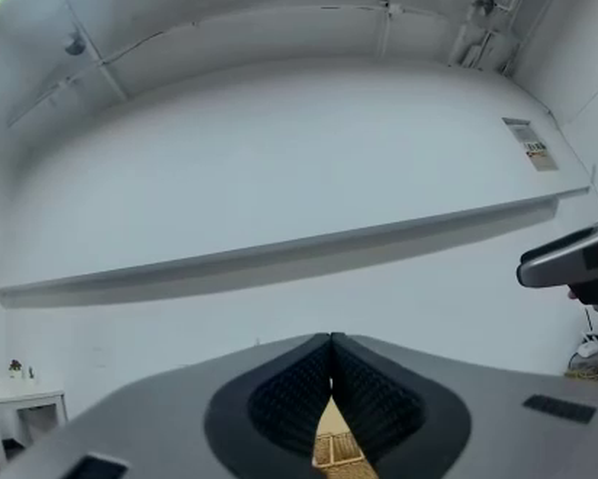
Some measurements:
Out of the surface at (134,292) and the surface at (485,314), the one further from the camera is the surface at (134,292).
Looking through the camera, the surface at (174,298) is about 110.7 centimetres away.
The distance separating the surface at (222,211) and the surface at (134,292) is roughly 74.1 centimetres.
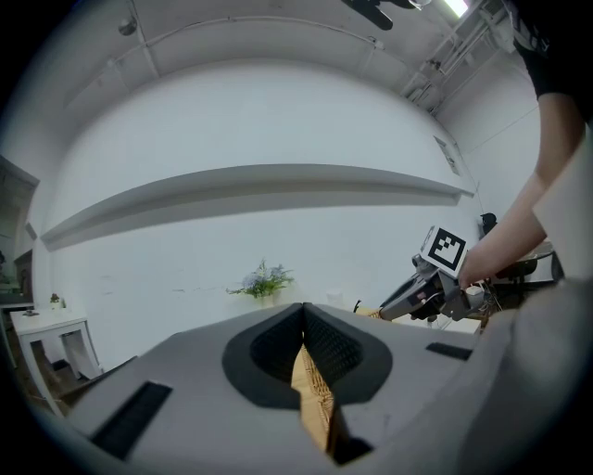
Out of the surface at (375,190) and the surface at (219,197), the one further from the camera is the surface at (375,190).
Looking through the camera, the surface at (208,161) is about 51.4 centimetres away.
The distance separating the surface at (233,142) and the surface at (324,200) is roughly 55.9 centimetres.
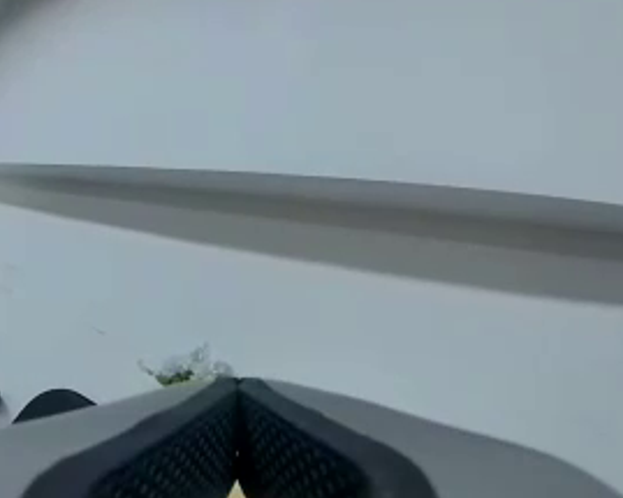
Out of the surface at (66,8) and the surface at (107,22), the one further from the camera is the surface at (66,8).
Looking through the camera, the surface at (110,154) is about 94.5 centimetres away.
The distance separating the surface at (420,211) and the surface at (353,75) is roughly 36.8 centimetres.
